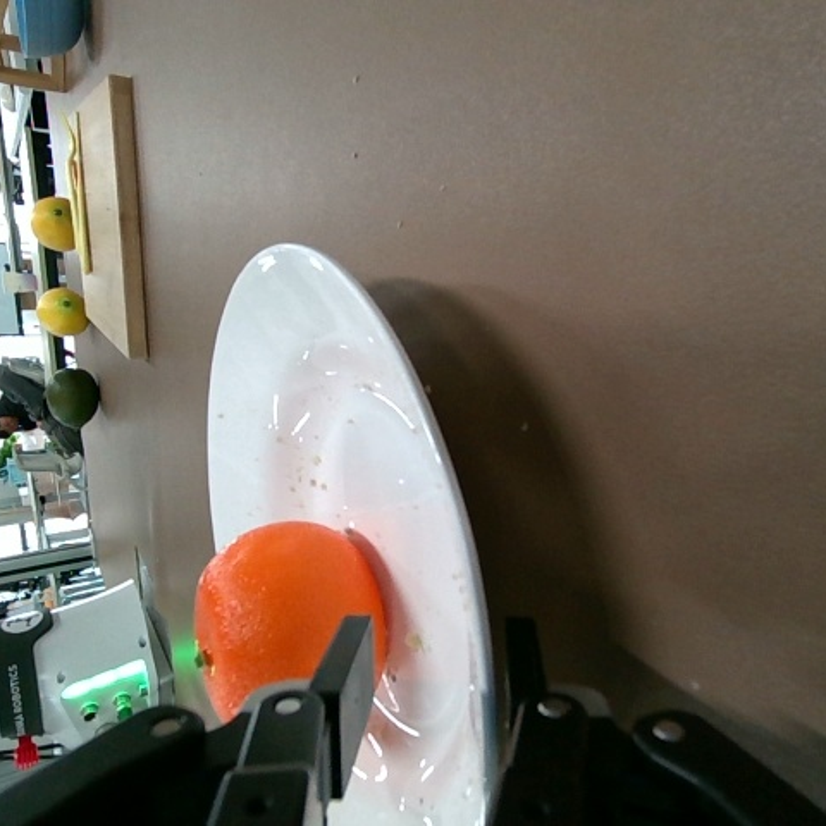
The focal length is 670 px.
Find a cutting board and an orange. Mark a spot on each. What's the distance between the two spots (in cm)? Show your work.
Cutting board: at (105, 116), depth ~ 57.7 cm
Orange: at (277, 592), depth ~ 21.4 cm
Offset across the image ~ 41.4 cm
Depth offset = 57.7 - 21.4 = 36.3 cm
Straight-line distance = sqrt(offset across the image**2 + depth offset**2) = sqrt(41.4**2 + 36.3**2) = 55.1 cm
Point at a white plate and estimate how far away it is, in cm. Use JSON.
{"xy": [324, 434], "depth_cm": 26.5}
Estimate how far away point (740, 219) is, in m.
0.12
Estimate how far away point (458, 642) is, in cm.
20.1
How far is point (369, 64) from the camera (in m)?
0.22
